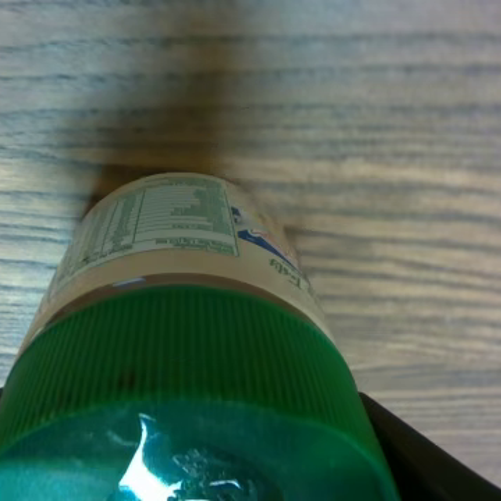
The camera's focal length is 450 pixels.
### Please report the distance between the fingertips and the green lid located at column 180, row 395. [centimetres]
around 3.5 centimetres

